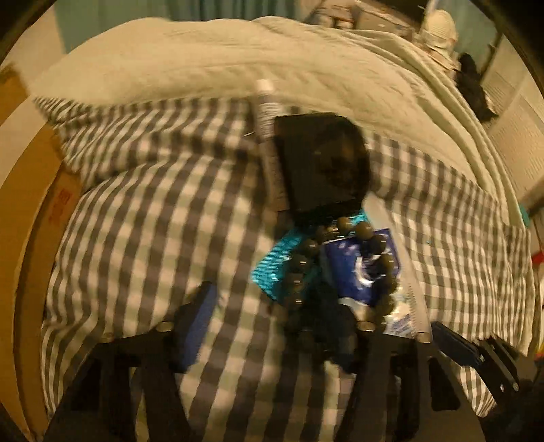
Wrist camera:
From the camera, how far is the surface at (x=117, y=142)?
[A] 14.2 cm
[B] 20.9 cm
[A] 14.2 cm

closer to camera: the surface at (x=263, y=162) or the surface at (x=237, y=331)?
[A] the surface at (x=263, y=162)
[B] the surface at (x=237, y=331)
[B] the surface at (x=237, y=331)

what depth is the surface at (x=290, y=372) at
[A] 12.7 cm
[B] 9.0 cm
[B] 9.0 cm

I need to know: is the surface at (x=116, y=326) over 20 cm from the camera?
[A] No
[B] Yes
[A] No

